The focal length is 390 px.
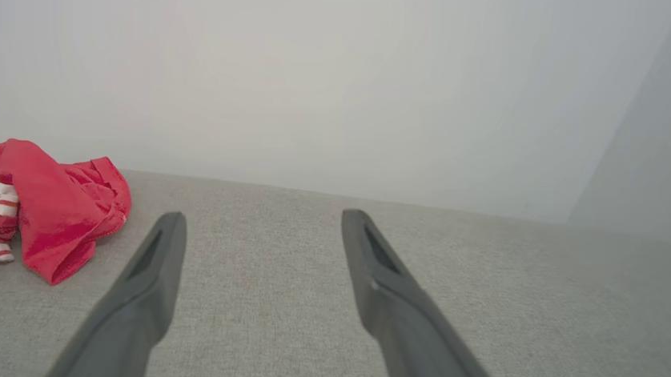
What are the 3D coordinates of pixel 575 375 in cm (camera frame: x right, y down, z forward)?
(16.7, 13.2, 31.1)

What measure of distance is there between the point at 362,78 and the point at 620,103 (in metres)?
0.48

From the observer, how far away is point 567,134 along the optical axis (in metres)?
0.75

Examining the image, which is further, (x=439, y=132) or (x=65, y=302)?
(x=439, y=132)

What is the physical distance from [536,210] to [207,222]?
0.66 metres

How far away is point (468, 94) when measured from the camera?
65.9 cm

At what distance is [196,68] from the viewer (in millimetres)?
520

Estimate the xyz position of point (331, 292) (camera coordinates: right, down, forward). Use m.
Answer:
(-0.004, 0.081, 0.319)

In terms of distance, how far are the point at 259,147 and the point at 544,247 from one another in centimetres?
38.9

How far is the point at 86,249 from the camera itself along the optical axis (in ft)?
0.93

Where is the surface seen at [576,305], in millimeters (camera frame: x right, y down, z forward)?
(208, 101, 384)

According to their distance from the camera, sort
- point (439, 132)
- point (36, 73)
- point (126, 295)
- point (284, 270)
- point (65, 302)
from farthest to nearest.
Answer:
1. point (439, 132)
2. point (36, 73)
3. point (284, 270)
4. point (65, 302)
5. point (126, 295)

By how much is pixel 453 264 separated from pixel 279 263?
0.545 feet

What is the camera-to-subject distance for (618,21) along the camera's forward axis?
0.67 m

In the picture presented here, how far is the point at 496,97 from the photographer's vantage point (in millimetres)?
674

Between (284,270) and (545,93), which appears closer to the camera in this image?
(284,270)

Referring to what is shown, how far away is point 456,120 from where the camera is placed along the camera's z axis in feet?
2.22

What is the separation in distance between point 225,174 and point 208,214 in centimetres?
24.1

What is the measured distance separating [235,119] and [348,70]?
18.5cm

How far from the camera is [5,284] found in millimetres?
252

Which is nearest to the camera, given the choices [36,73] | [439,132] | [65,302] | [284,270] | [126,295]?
[126,295]

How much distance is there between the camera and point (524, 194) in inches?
30.84

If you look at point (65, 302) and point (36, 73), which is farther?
point (36, 73)
